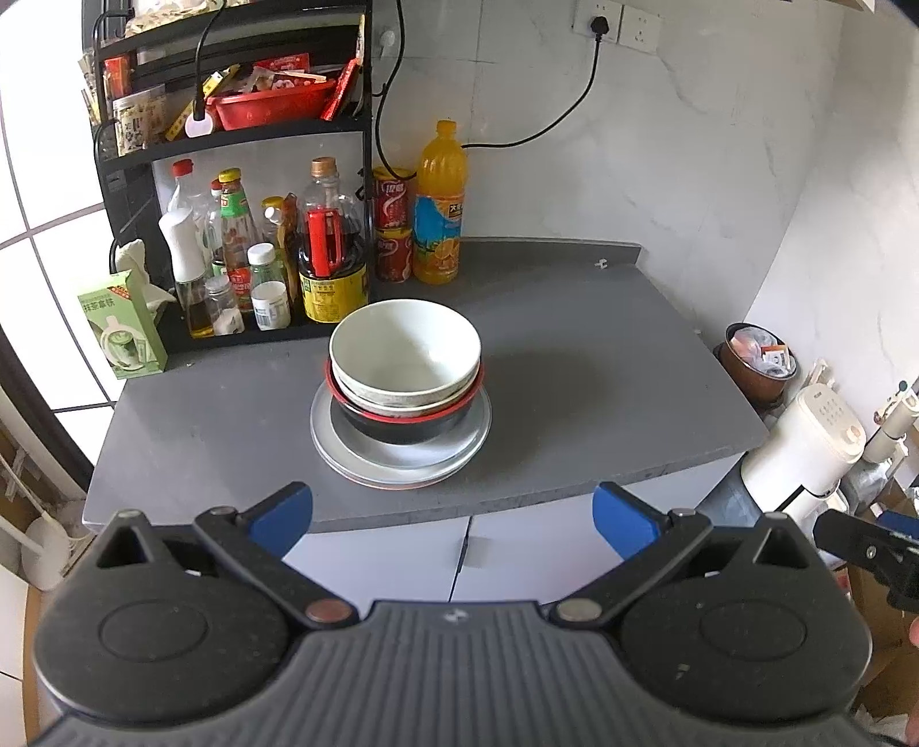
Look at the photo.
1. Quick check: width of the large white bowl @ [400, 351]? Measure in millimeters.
about 154 mm
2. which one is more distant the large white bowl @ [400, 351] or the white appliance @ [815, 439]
the white appliance
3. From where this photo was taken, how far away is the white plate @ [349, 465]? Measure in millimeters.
about 425 mm
